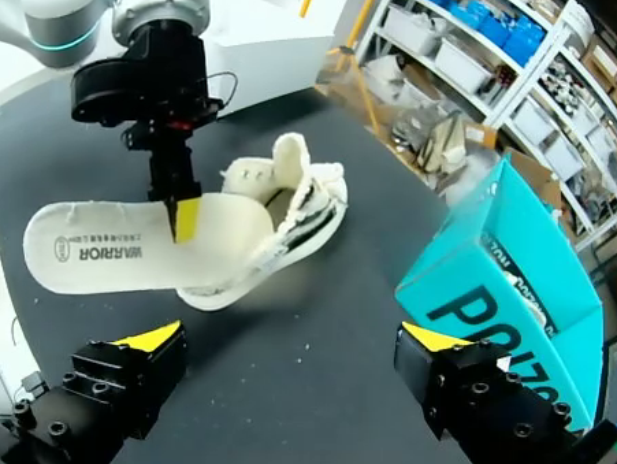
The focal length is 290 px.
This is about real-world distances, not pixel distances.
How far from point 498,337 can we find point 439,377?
287 mm

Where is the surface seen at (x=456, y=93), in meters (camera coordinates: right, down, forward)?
(1.280, -1.172, 2.040)

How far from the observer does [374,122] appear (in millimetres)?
1983

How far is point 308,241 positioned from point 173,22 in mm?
268

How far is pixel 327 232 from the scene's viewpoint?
0.359 m

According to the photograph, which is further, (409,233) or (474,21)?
(474,21)

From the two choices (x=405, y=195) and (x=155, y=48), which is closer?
(x=155, y=48)

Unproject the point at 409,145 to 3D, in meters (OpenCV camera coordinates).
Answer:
(0.660, -0.555, 1.737)

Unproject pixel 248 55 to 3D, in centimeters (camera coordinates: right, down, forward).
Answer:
(-9.3, -28.1, 39.1)

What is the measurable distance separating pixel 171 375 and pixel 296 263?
0.895ft

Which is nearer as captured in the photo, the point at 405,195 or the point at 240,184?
the point at 240,184

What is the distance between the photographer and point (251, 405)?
0.252 meters

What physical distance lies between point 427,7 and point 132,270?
2.566m

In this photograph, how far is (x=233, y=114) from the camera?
0.477 metres

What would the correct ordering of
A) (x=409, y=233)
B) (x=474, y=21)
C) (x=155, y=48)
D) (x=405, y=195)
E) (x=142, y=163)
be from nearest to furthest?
(x=155, y=48)
(x=142, y=163)
(x=409, y=233)
(x=405, y=195)
(x=474, y=21)

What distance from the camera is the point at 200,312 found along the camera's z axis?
0.943 ft

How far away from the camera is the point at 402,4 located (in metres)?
1.902

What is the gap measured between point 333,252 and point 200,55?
287 mm

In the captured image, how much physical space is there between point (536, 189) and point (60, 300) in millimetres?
2078

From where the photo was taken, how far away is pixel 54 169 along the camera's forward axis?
298mm

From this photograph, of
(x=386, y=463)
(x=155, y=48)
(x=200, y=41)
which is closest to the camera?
(x=155, y=48)

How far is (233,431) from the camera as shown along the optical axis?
0.232m

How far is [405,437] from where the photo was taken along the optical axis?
27.7 cm
